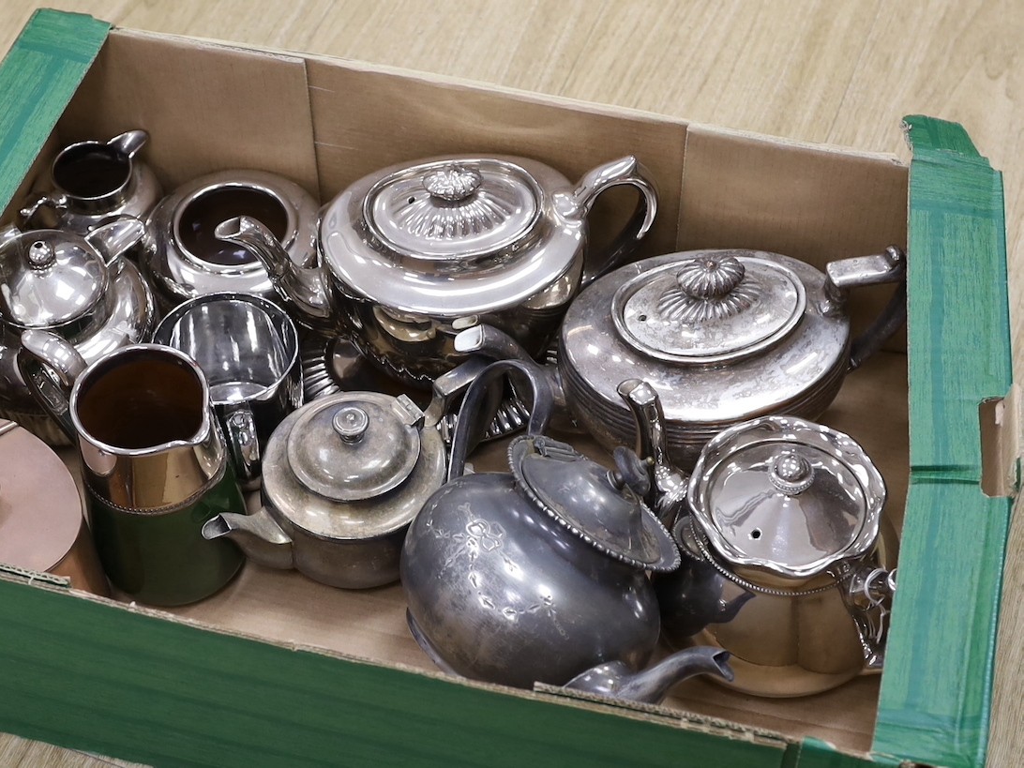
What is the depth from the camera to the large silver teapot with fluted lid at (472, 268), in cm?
82.9
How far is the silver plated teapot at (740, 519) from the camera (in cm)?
71.3
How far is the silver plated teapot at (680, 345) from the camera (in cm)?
79.0
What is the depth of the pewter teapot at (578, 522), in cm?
68.7
